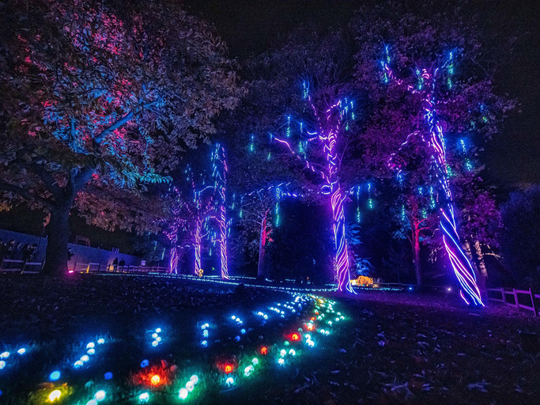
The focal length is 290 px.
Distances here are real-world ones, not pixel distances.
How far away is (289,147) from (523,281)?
40.3 feet

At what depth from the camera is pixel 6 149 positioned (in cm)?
581

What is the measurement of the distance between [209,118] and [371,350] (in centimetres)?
833

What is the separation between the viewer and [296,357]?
402cm

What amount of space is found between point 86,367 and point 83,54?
5.77m

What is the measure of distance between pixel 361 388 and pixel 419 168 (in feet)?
51.2

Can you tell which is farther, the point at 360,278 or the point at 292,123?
the point at 360,278

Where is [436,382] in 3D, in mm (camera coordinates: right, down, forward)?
(1966, 2134, 3558)

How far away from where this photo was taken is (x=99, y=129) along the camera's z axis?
9.06 metres

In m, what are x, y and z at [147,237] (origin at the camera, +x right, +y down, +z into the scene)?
(-15.06, 4.32, 35.77)

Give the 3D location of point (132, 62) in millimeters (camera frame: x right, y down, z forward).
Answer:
(-3170, -3211, 6700)

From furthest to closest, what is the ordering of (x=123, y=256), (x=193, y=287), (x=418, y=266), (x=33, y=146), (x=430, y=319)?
(x=123, y=256) > (x=418, y=266) > (x=193, y=287) > (x=430, y=319) > (x=33, y=146)

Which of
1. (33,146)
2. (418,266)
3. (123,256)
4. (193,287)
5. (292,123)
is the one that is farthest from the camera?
(123,256)

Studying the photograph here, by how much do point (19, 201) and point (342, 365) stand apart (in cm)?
1286

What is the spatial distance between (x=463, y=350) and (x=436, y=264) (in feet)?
90.0

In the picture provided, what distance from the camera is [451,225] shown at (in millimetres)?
11645

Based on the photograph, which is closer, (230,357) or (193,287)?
(230,357)

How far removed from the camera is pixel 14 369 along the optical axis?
2.90m

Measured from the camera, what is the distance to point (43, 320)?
438cm

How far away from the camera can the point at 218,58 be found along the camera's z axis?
8.52m

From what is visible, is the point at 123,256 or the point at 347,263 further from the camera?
the point at 123,256

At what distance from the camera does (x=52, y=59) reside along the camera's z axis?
491 centimetres

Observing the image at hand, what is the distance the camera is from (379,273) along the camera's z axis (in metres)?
30.7
